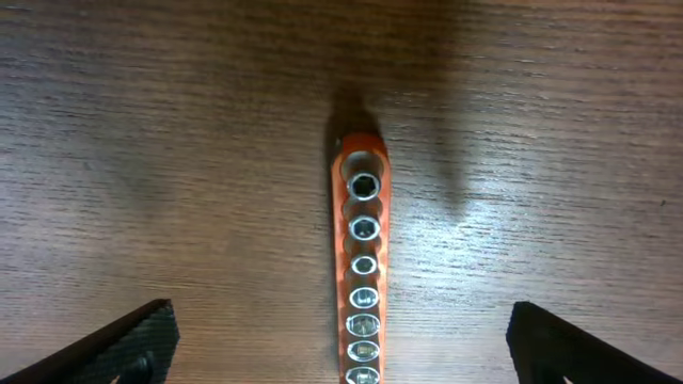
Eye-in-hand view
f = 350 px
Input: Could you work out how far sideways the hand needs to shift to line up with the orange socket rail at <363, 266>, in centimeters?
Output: right by 0.7
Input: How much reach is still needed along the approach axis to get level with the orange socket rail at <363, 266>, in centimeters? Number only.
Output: 1.1
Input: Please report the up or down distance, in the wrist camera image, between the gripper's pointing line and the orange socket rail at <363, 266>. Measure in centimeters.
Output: up by 0.9
